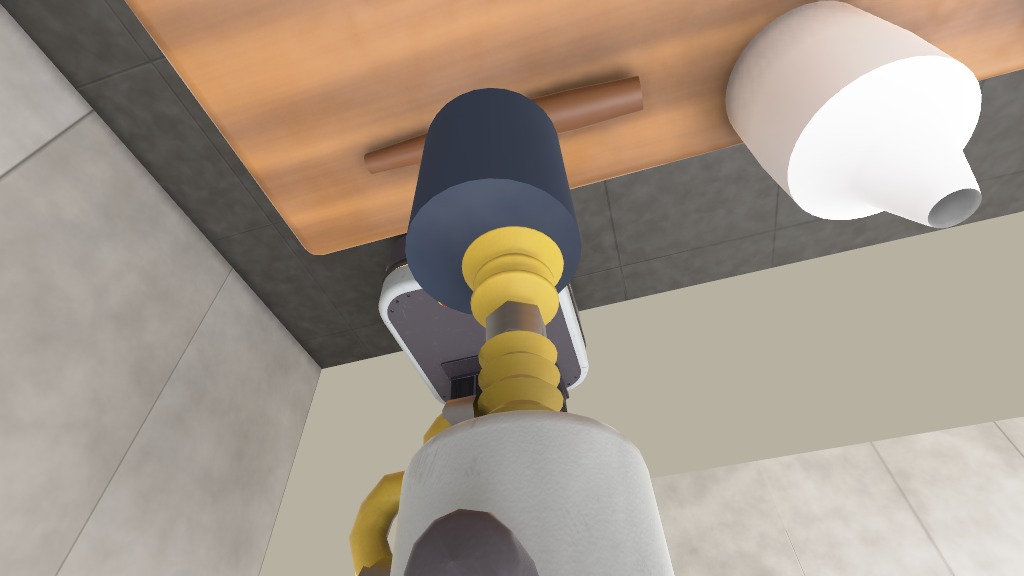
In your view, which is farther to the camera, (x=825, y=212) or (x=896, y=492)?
(x=896, y=492)

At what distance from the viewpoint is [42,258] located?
0.980 meters

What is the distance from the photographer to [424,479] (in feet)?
0.229

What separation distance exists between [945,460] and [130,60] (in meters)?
3.139

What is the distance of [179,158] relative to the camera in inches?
49.31

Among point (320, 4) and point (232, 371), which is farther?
point (232, 371)

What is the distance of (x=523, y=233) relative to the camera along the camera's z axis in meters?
0.116

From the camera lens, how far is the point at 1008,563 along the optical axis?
1.877 m

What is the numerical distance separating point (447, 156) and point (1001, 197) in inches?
75.29

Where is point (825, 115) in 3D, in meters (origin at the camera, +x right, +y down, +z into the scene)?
(0.148, -0.081, 0.239)

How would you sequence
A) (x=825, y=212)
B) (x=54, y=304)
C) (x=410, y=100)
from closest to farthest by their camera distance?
(x=825, y=212) → (x=410, y=100) → (x=54, y=304)

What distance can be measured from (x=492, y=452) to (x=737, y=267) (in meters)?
1.651

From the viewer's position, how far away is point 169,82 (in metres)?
1.129

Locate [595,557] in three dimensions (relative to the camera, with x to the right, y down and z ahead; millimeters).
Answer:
(10, 31, 58)

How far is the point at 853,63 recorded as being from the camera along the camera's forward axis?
9.31 inches

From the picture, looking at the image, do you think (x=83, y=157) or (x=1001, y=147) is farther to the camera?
(x=1001, y=147)

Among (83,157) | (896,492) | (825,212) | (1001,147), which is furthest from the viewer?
(896,492)

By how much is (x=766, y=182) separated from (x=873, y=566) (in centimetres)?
167.6

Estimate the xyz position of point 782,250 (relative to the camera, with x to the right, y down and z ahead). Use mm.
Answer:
(812, -113, 1521)

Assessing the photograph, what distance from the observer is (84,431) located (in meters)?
0.982

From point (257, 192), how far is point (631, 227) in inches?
39.99

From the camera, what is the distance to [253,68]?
0.304m

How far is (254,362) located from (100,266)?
1.622 ft
